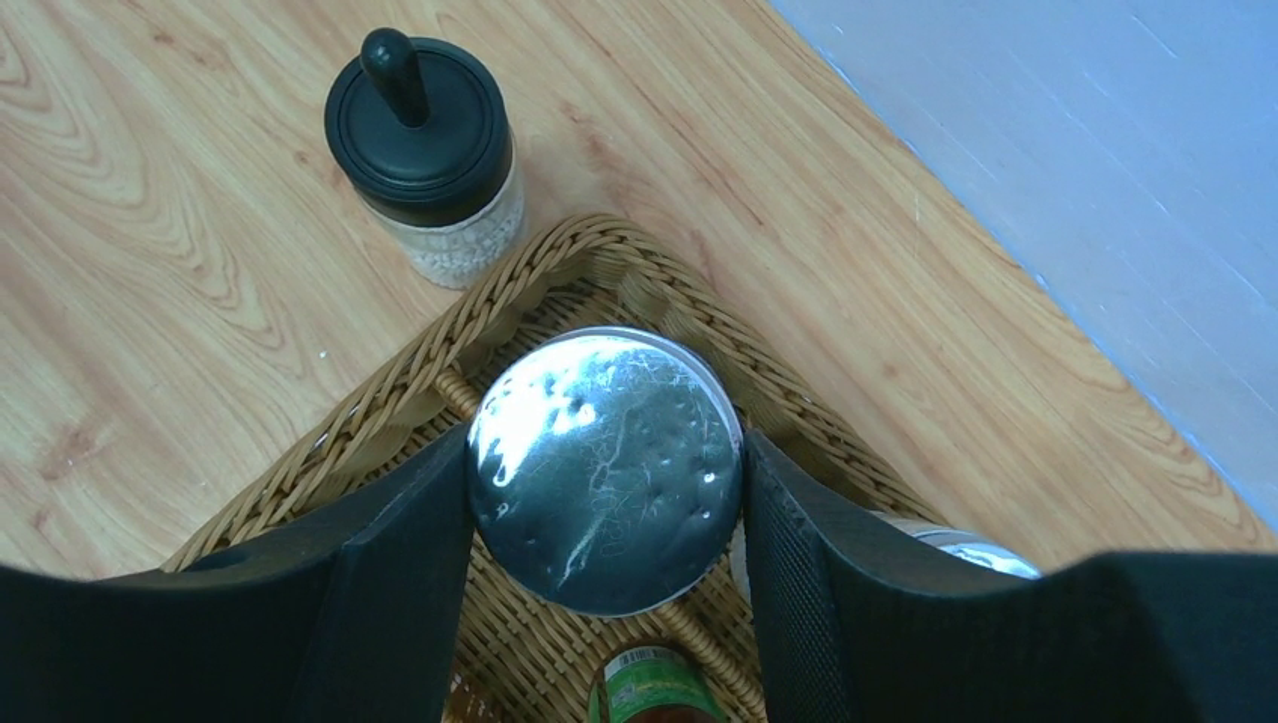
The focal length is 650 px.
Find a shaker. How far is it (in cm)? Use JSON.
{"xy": [605, 443], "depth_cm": 12.5}
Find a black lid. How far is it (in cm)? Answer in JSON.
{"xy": [415, 109], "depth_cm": 20.8}
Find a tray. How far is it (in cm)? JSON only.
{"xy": [593, 274], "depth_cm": 30.1}
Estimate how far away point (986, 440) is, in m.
0.34
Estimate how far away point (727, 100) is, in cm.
35.3
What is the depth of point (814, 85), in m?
0.36
